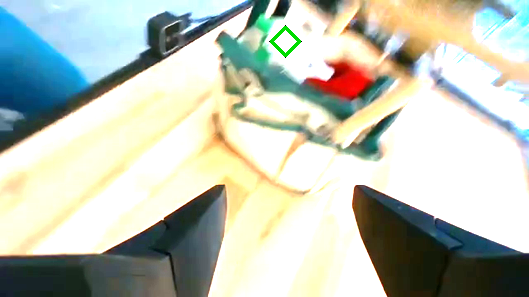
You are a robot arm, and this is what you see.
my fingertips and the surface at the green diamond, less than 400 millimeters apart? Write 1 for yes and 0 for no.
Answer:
1
